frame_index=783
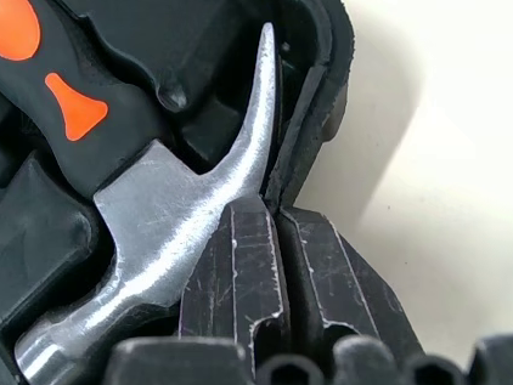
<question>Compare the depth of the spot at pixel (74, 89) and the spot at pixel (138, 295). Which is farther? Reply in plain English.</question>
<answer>For the spot at pixel (74, 89) versus the spot at pixel (138, 295), the deeper object is the spot at pixel (74, 89).</answer>
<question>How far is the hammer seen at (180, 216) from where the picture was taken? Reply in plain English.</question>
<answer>The hammer seen at (180, 216) appears at a camera distance of 10.5cm.</answer>
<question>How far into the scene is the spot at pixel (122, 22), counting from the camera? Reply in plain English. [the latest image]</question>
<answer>From where the picture was taken, the spot at pixel (122, 22) is about 13.4cm away.</answer>
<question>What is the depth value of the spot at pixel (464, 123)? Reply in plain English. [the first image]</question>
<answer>Measured from the camera, the spot at pixel (464, 123) is 12.6cm away.</answer>
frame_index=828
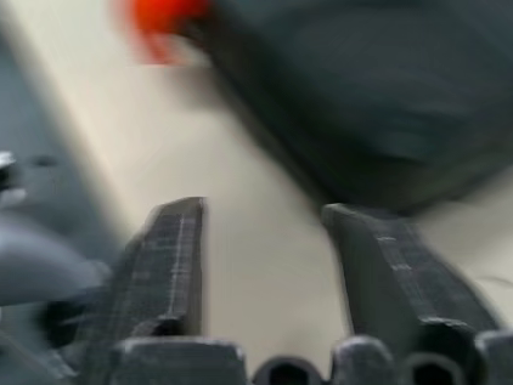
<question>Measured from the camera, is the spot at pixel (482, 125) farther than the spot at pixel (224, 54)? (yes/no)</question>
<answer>No.</answer>
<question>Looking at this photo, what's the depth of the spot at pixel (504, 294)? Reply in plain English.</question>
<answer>The camera is separated from the spot at pixel (504, 294) by 17.2cm.</answer>
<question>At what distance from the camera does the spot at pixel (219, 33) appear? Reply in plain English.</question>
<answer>The distance from the camera to the spot at pixel (219, 33) is 16.9cm.</answer>
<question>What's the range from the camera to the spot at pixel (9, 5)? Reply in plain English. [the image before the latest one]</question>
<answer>The image puts the spot at pixel (9, 5) at a depth of 13.6cm.</answer>
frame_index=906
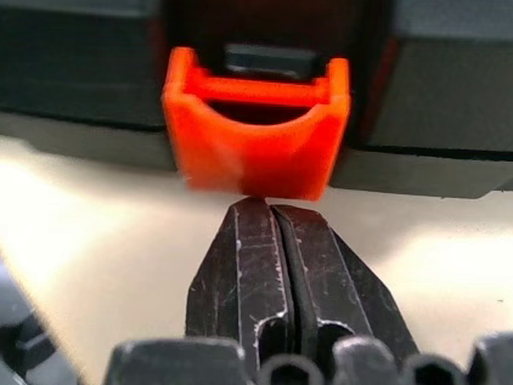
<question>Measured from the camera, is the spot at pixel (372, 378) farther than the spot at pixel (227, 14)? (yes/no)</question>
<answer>No.</answer>
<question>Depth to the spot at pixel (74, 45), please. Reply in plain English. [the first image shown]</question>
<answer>The spot at pixel (74, 45) is at a depth of 13.2cm.</answer>
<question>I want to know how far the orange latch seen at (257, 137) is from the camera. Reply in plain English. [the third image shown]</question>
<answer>Along the camera's viewing axis, the orange latch seen at (257, 137) is 7.3cm out.</answer>
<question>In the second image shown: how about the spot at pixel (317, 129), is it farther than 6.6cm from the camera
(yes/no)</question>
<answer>Yes.</answer>
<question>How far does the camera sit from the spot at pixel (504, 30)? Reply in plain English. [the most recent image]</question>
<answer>The spot at pixel (504, 30) lies at roughly 6.9cm from the camera.</answer>
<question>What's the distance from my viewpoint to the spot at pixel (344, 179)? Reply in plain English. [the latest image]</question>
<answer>Looking through the camera, the spot at pixel (344, 179) is about 10.1cm away.</answer>
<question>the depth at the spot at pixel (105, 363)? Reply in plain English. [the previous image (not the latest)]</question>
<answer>Measured from the camera, the spot at pixel (105, 363) is 6.9cm away.</answer>
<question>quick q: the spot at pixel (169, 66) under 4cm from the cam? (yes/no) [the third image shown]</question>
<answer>No.</answer>
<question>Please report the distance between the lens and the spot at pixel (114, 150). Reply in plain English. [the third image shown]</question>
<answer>The estimated depth of the spot at pixel (114, 150) from the camera is 10.5cm.</answer>
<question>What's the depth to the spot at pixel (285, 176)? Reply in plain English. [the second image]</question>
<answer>The spot at pixel (285, 176) sits 19.2cm from the camera.</answer>
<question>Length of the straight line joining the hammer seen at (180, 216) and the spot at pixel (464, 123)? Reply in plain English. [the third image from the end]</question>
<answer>The direct distance between the hammer seen at (180, 216) and the spot at pixel (464, 123) works out to 7.6cm.</answer>
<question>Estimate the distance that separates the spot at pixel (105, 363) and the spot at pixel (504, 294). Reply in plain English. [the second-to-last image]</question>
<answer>As the crow flies, the spot at pixel (105, 363) to the spot at pixel (504, 294) is 15.1cm.</answer>
